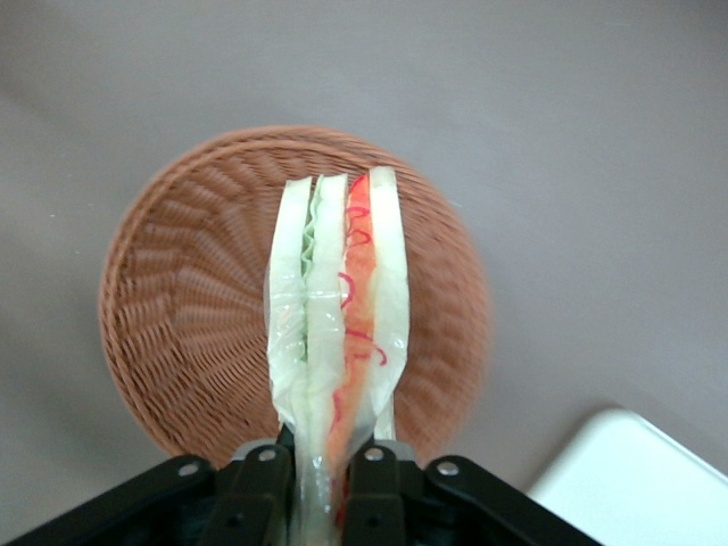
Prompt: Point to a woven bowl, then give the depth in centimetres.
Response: [182, 331], 37 centimetres

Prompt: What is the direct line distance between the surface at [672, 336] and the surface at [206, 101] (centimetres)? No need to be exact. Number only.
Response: 44

